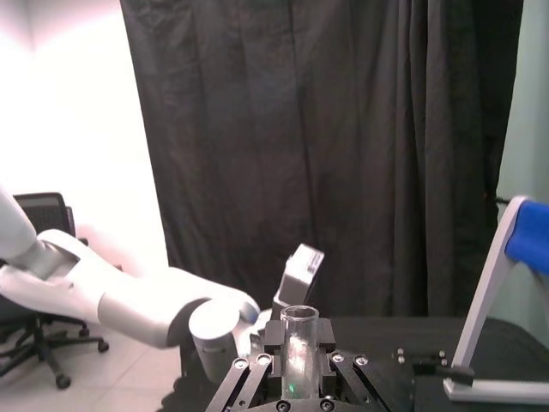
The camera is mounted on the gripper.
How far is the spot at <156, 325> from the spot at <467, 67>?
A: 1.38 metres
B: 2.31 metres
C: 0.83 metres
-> C
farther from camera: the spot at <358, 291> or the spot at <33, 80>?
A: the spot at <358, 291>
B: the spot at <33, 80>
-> B
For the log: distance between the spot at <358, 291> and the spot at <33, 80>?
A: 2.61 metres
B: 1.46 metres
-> A
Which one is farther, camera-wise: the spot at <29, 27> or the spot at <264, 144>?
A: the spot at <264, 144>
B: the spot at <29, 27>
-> B
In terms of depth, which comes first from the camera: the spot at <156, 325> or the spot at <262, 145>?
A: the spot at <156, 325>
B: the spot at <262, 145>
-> A
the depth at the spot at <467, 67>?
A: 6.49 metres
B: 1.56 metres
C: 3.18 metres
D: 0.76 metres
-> D
